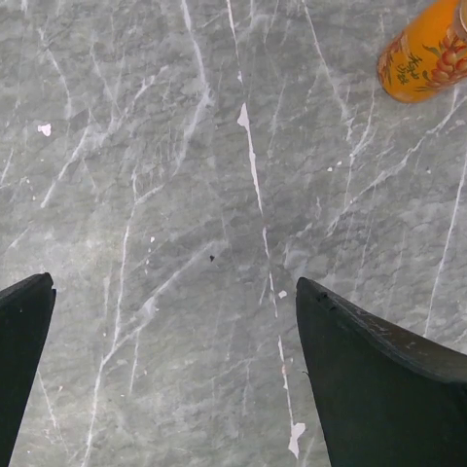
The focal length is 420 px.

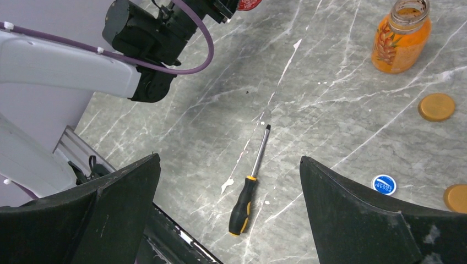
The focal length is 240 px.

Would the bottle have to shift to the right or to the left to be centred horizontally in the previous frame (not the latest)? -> Left.
